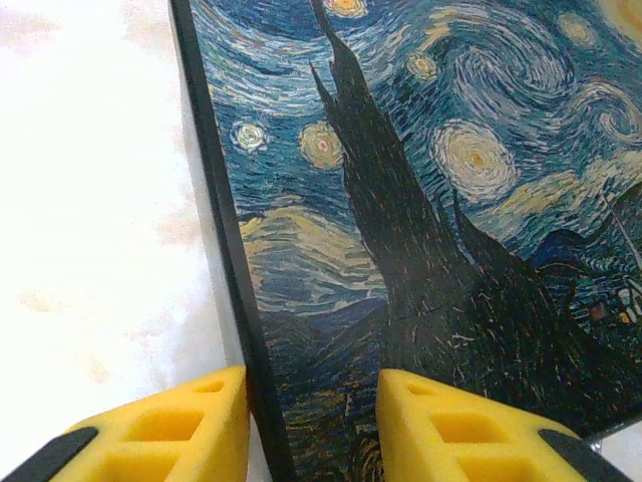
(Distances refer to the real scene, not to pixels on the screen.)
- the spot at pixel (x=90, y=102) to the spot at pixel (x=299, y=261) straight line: 0.16 m
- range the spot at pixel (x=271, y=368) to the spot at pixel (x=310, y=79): 0.09 m
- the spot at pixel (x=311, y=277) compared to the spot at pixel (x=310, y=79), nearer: the spot at pixel (x=311, y=277)
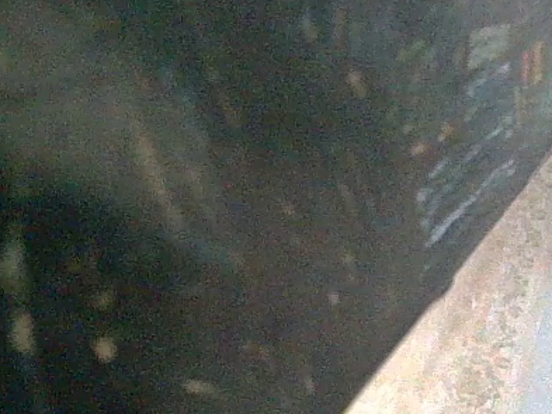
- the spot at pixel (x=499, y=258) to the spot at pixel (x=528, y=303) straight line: 0.13 m
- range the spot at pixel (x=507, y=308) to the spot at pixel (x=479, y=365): 0.07 m
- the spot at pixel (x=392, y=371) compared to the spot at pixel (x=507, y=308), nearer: the spot at pixel (x=392, y=371)
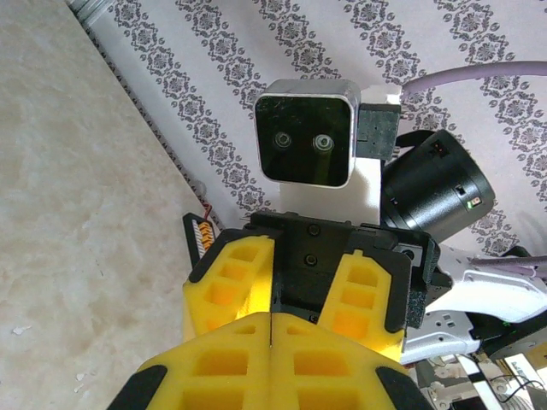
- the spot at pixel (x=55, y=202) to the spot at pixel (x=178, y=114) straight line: 0.41 m
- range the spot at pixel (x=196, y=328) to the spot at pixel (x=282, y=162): 0.08 m
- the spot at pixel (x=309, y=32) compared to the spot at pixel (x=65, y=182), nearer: the spot at pixel (x=65, y=182)
